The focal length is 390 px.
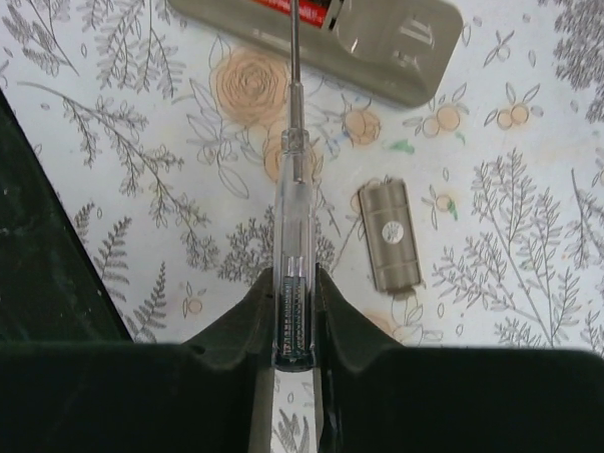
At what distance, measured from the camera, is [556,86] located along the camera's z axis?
197mm

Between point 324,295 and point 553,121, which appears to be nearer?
point 324,295

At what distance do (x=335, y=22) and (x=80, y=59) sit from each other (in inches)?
4.88

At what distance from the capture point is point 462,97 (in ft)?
0.64

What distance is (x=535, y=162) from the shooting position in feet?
0.66

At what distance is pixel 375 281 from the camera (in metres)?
0.21

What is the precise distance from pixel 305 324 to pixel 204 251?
105 mm

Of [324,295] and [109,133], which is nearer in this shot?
[324,295]

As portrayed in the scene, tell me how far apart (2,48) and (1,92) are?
0.02 m

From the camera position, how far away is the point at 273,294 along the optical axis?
11.4 centimetres

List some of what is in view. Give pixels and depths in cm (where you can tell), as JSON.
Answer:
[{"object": "clear-handled screwdriver", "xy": [291, 182]}, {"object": "cover plate", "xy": [390, 237], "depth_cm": 20.1}, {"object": "remote control", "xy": [400, 37], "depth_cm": 17.3}, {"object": "table", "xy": [540, 182], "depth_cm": 20.2}]

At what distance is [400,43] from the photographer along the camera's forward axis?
0.568ft

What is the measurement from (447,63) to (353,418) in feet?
0.56

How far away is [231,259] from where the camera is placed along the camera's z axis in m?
0.20

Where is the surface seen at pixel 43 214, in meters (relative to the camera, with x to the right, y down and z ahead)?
(-0.133, -0.006, 0.200)

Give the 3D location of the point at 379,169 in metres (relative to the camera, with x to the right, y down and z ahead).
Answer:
(0.039, -0.029, 0.199)

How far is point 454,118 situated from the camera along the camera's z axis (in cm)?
19.7

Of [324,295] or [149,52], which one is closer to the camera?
[324,295]
